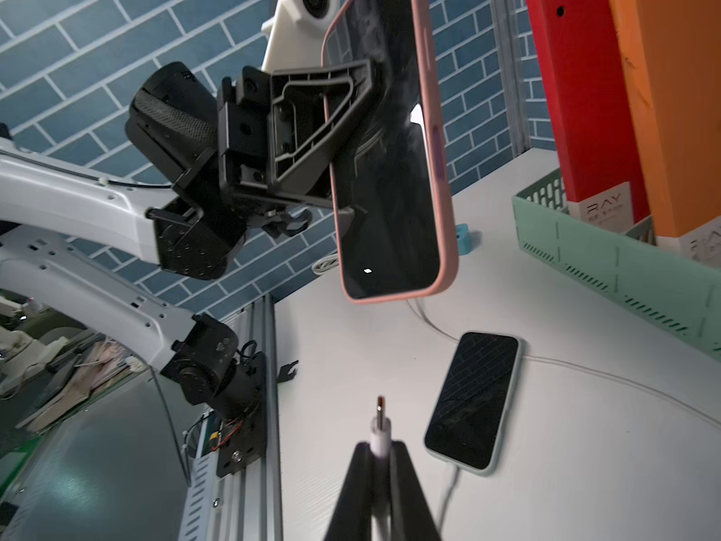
Work out which of point <356, 119> and point <412, 19> is closer to the camera.
point <412, 19>
Checking: how far is the raised phone at <385, 188> from my camera right now, in cm? Leave out the unit.
14.7
What is the distance between the camera and point <485, 364>, in cm? Leave out the unit.
34.2
What is the direct line distance between point <383, 137> and the raised phone at <385, 188>, in cm? Leave out the unit.
2.3
Estimate how far from the lens point <178, 460> is. [cm] Leave out the unit.
45.5
For the log: distance between point <412, 19> and point <485, 364>, in cm? Leave out the unit.
31.5
Is distance camera to point <47, 24> smaller than 20 cm? Yes or no?
No
